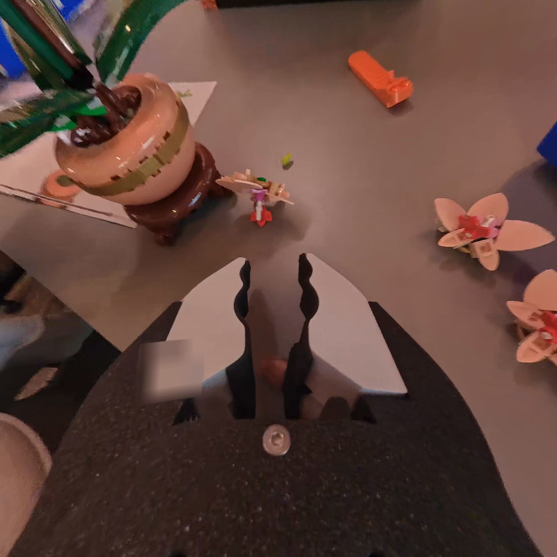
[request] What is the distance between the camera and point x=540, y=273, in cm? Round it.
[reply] Approximately 12 cm.
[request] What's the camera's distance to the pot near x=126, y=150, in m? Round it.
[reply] Approximately 0.12 m.
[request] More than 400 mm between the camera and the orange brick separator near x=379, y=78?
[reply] No.
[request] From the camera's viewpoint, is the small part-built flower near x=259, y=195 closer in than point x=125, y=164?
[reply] No.
